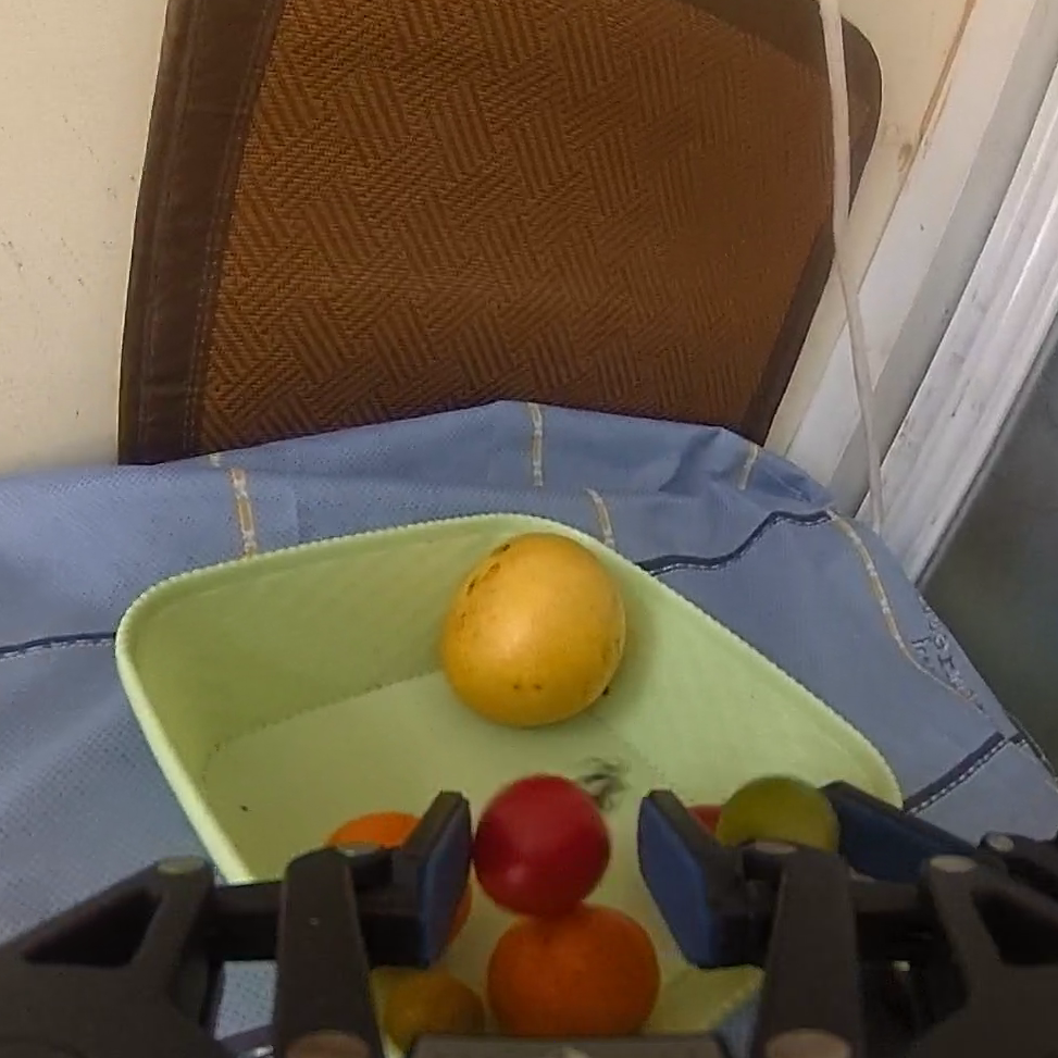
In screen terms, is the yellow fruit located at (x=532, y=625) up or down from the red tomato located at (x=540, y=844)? up
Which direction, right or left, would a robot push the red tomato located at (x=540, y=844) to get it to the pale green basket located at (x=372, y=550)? left
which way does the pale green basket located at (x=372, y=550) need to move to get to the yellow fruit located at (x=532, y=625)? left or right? right
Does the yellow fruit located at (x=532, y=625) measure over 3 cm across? yes
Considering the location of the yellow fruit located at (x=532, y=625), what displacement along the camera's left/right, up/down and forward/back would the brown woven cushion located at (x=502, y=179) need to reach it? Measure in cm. right by 1.7 cm, then down by 18.8 cm, then back by 7.1 cm
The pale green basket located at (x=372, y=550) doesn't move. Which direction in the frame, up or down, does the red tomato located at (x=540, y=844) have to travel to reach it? up
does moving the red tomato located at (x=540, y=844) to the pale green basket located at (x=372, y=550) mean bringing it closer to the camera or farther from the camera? farther
